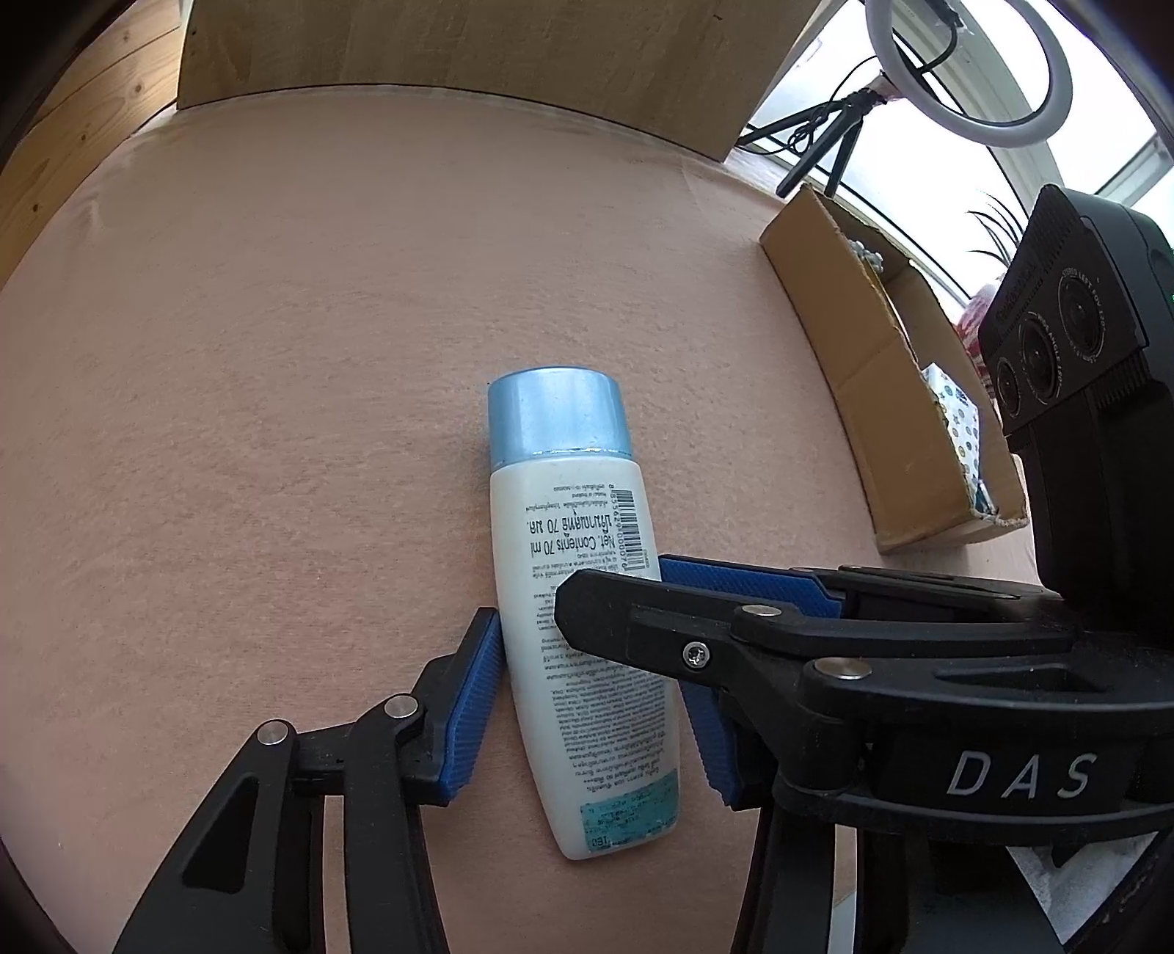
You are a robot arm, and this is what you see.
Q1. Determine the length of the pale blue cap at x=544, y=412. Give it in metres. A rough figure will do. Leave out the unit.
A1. 0.04

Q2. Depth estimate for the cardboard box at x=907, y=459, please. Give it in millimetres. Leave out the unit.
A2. 191

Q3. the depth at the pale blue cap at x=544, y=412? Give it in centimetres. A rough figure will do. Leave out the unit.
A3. 12

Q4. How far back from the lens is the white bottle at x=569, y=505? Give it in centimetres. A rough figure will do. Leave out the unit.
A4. 11

